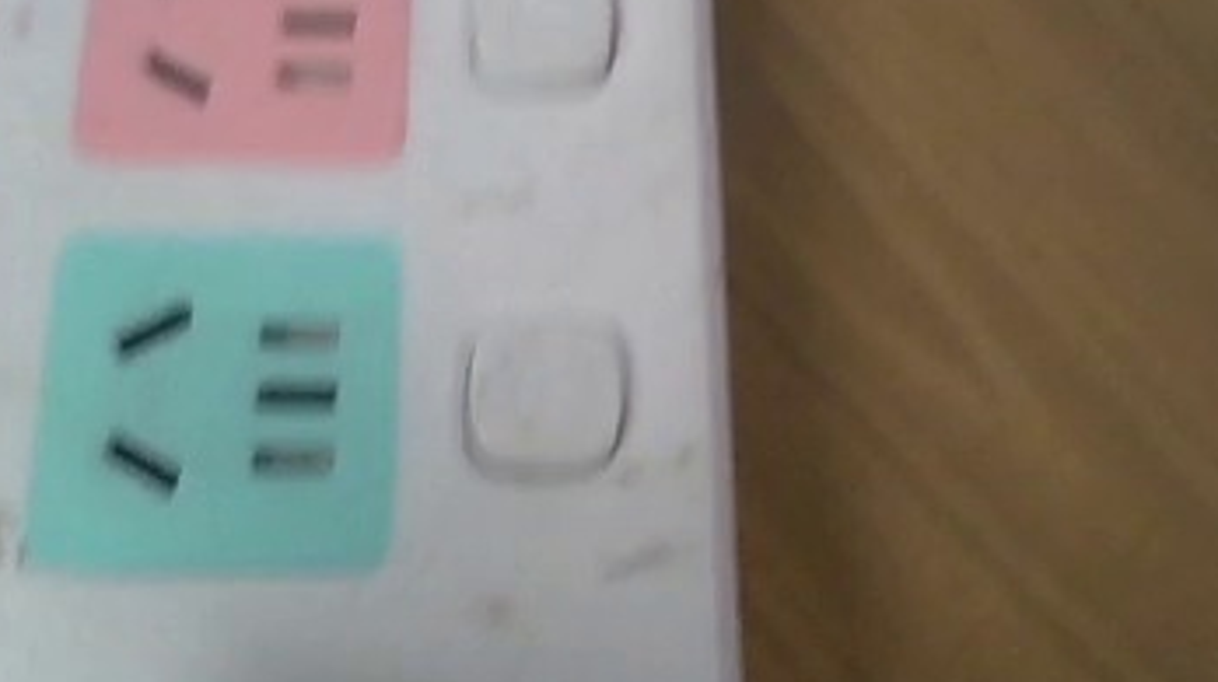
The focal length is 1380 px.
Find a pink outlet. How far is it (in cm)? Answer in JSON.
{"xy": [250, 8], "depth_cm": 14.5}
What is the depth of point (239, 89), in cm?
14.2
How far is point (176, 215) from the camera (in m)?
0.14
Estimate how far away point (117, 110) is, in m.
0.14
